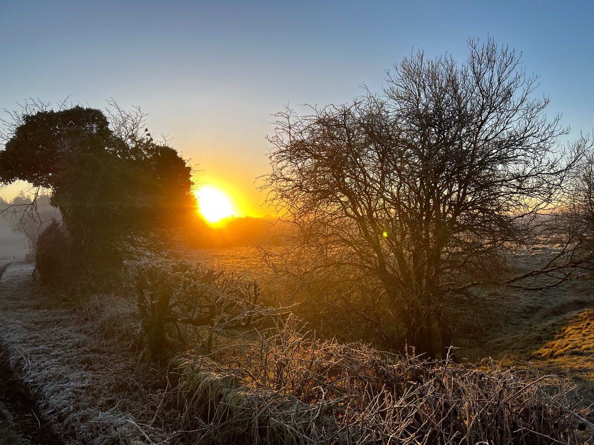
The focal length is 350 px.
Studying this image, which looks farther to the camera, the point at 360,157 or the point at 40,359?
the point at 360,157

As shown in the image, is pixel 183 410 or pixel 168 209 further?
pixel 168 209

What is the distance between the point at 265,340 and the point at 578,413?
3.47m

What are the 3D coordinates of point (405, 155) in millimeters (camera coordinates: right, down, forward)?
(2701, -1680, 8656)

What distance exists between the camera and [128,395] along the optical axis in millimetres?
5441

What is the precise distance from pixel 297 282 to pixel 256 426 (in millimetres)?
5648

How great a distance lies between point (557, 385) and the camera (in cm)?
324

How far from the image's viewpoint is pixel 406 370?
148 inches

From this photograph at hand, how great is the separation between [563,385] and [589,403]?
6237 millimetres

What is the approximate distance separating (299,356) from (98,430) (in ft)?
9.52

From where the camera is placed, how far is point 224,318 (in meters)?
6.13

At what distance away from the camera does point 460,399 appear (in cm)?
295

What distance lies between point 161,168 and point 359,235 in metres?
11.9

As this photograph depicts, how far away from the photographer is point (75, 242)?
15523 millimetres

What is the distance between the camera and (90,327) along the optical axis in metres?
8.81

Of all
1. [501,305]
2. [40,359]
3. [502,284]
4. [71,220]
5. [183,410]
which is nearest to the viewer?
[183,410]

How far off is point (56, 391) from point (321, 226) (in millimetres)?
6450

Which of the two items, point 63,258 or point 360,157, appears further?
point 63,258

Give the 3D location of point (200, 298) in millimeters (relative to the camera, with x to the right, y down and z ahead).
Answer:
(-1991, 1563, 7164)

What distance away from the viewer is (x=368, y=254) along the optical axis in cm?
916

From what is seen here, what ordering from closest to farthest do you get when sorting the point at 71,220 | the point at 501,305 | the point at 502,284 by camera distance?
the point at 502,284, the point at 501,305, the point at 71,220

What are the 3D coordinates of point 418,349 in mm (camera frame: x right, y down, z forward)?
(3207, 3377, 9227)

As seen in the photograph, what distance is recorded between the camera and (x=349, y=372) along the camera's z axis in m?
3.99
